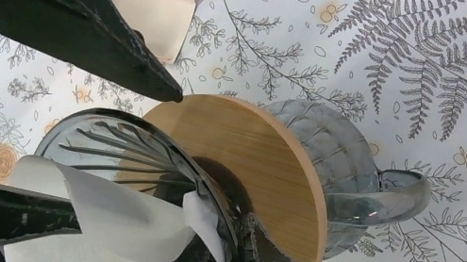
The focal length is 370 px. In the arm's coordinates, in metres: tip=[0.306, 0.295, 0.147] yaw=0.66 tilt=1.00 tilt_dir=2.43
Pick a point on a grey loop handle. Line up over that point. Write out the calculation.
Grey loop handle: pixel (402, 196)
Spot straight below the gripper: (232, 222)
Offset right in the image ≈ 0.069 m
Offset up in the image ≈ 0.011 m
Image right, in the arm's axes = (cos(yaw), sin(yaw)) = (cos(0.66), sin(0.66)) = (0.790, 0.613)
Image up, in the arm's axes = (-sin(yaw), cos(yaw)) = (-0.613, 0.790)
Move = offset right × image right + offset up × image up = 0.069 × (0.790, 0.613) + 0.011 × (-0.613, 0.790) = (0.048, 0.051) m
New position = tip + move = (0.306, 0.295) + (0.048, 0.051) = (0.354, 0.346) m
Distance to move = √(0.048² + 0.051²) = 0.070 m
Lined up to begin with (within 0.02 m)? 0.070 ≥ 0.02, so no
